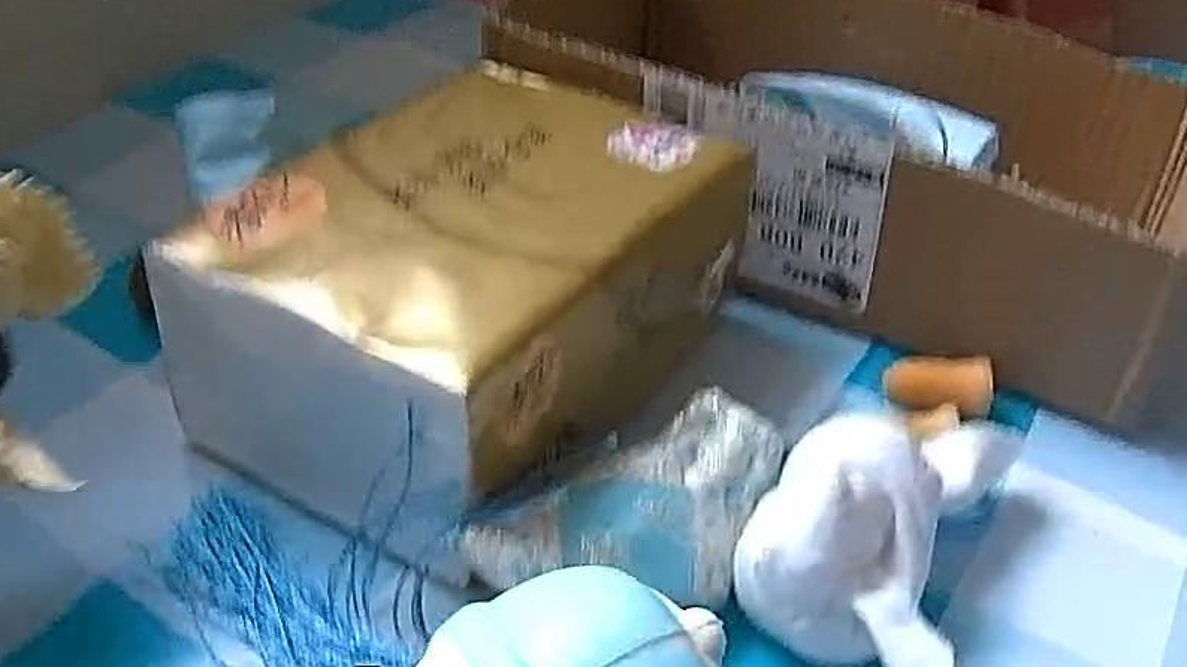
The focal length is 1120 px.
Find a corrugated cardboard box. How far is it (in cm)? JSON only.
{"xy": [465, 283], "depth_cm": 23.5}
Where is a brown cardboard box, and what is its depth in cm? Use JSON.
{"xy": [1063, 269], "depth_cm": 27.8}
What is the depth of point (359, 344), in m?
0.22
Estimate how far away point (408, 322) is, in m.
0.23
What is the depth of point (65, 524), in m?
0.26
